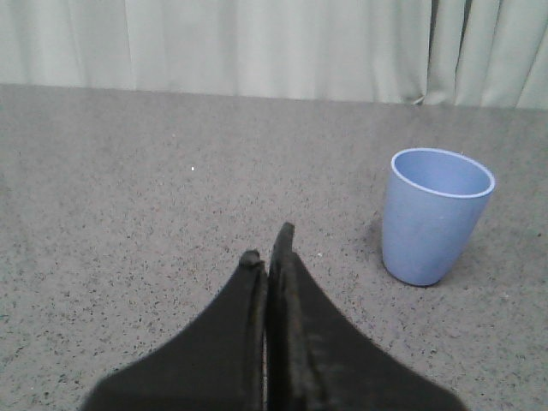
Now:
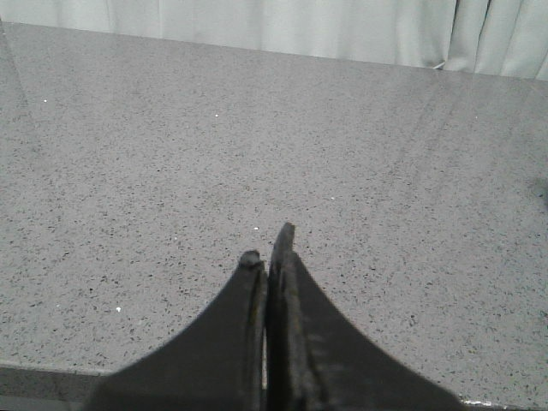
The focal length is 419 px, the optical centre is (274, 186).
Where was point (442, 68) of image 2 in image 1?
[421, 102]
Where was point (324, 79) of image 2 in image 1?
[304, 121]
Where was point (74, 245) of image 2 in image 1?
[31, 333]
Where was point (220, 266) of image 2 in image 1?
hidden
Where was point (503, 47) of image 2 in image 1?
[480, 79]
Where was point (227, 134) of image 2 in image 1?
[204, 188]
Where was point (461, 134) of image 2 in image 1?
hidden
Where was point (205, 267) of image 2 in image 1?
hidden
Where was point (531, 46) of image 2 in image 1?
[508, 76]
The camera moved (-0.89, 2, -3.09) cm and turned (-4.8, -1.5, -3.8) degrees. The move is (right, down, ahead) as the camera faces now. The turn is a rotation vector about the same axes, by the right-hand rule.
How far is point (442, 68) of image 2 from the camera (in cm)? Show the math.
Same point in image 1: (421, 102)
Lens distortion: small
Without the rotation = (421, 102) rotated by (4.8, 1.5, 3.8) degrees = (443, 74)
Shift in y = 74 - 68 = 6 px, too small to triangulate
Depth by eye ≈ 79.7 cm
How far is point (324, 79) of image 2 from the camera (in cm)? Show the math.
Same point in image 1: (304, 121)
Lens distortion: small
Without the rotation = (304, 121) rotated by (4.8, 1.5, 3.8) degrees = (321, 87)
Shift in y = 87 - 79 = 8 px, too small to triangulate
Depth by eye ≈ 70.5 cm
